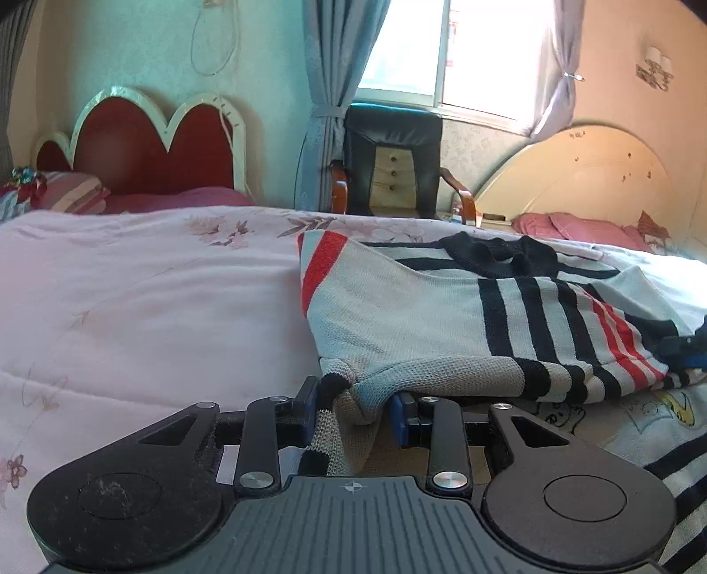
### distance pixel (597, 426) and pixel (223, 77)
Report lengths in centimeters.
170.6 centimetres.

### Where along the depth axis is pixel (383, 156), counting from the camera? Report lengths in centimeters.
133.7 centimetres.

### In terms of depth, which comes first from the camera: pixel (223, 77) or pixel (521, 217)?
Pixel (223, 77).

